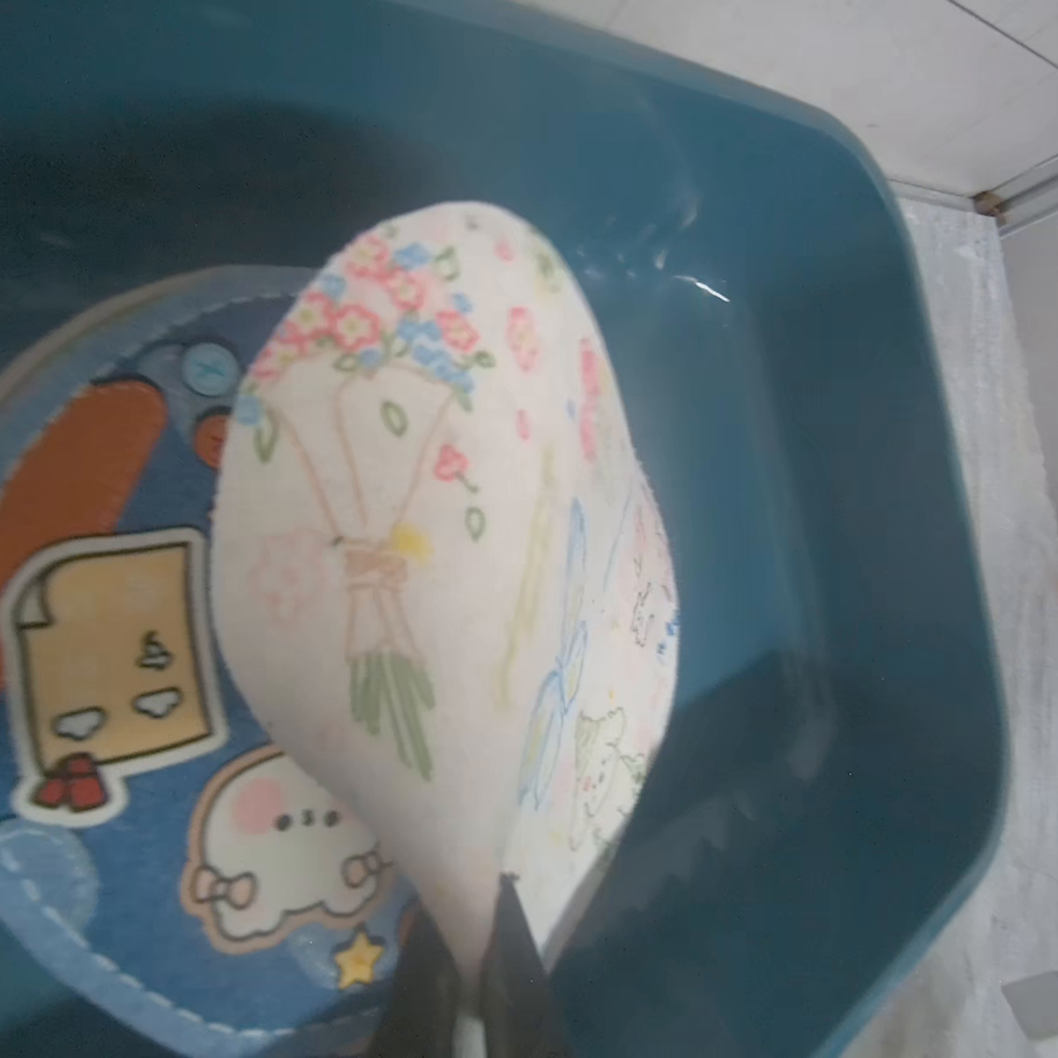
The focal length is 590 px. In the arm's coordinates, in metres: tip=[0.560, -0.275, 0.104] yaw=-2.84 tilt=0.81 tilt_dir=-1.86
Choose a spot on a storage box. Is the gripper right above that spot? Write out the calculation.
Storage box: at (927, 475)
Spot straight below the gripper: (476, 878)
Error right in the image ≈ 0.198 m
Error up in the image ≈ 0.093 m
Image right, in the arm's axes = (cos(yaw), sin(yaw)) = (cos(-2.84), sin(-2.84)) = (-0.955, -0.297)
Image up, in the arm's axes = (-sin(yaw), cos(yaw)) = (0.297, -0.955)
Move = error right × image right + error up × image up = 0.198 × (-0.955, -0.297) + 0.093 × (0.297, -0.955) = (-0.161, -0.148) m
New position = tip + move = (0.560, -0.275) + (-0.161, -0.148) = (0.399, -0.423) m
Length of the move = √((-0.161)² + (-0.148)²) = 0.219 m
Lined up (within 0.02 m)? 0.219 ≥ 0.02, so no
